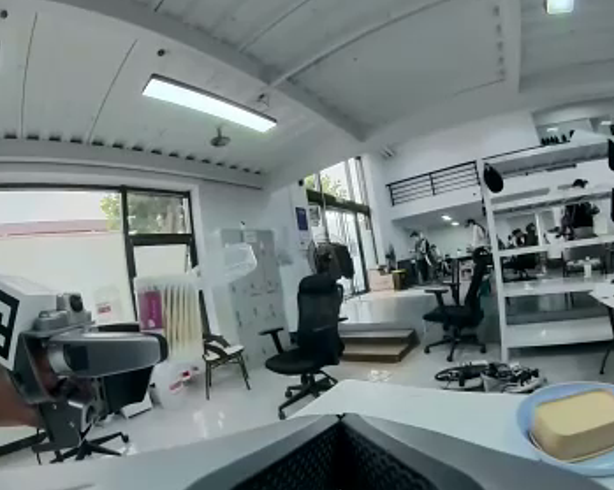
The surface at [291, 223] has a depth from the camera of 16.6 ft.
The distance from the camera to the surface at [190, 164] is 11.8 ft.
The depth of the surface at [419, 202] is 19.3 ft.
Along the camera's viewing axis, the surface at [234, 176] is 13.6 ft out.
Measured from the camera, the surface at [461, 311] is 7.5 ft away.
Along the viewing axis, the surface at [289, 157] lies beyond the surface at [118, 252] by 3.7 ft.
